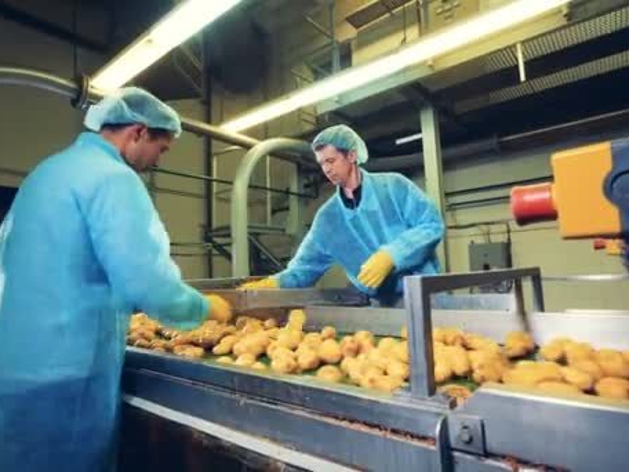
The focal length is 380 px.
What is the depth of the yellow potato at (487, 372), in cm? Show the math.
Edge pixels: (471, 373), (506, 370)
Real size ≈ 7.6 cm
Size in pixels = √((506 - 471)² + (373 - 370)²) = 35 px
Depth = focal length · real size / size in pixels = 380 · 7.6 / 35 = 82.5 cm
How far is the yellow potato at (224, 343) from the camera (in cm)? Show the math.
Edge pixels: (235, 334), (215, 355)
Real size ≈ 9.7 cm
Size in pixels = √((235 - 215)² + (355 - 334)²) = 29 px
Depth = focal length · real size / size in pixels = 380 · 9.7 / 29 = 127.1 cm
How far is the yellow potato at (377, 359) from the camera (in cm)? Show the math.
Edge pixels: (362, 358), (388, 358)
Real size ≈ 6.5 cm
Size in pixels = 388 - 362 = 26 px
Depth = focal length · real size / size in pixels = 380 · 6.5 / 26 = 95.0 cm
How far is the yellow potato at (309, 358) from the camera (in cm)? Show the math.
Edge pixels: (296, 358), (320, 358)
Real size ≈ 6.7 cm
Size in pixels = 320 - 296 = 24 px
Depth = focal length · real size / size in pixels = 380 · 6.7 / 24 = 106.1 cm
